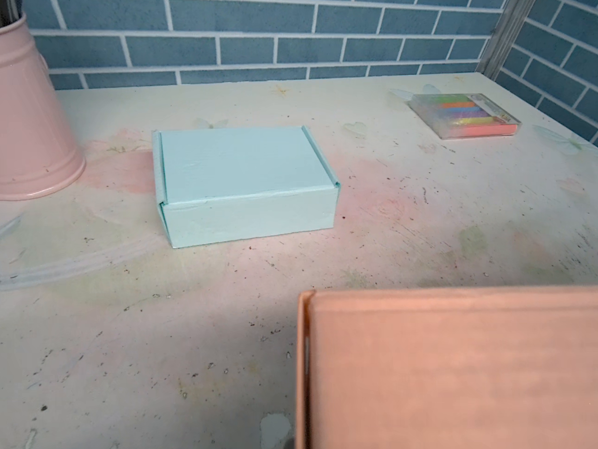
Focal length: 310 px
Relative to the camera, the spot at pixel column 507, row 249 sits at a depth of 0.321 m.
The actual distance between the spot at pixel column 361, row 307 and the spot at pixel column 233, row 445 is close to 0.159 m.
The spot at pixel column 222, row 261 lies at roughly 0.267 m from the camera.
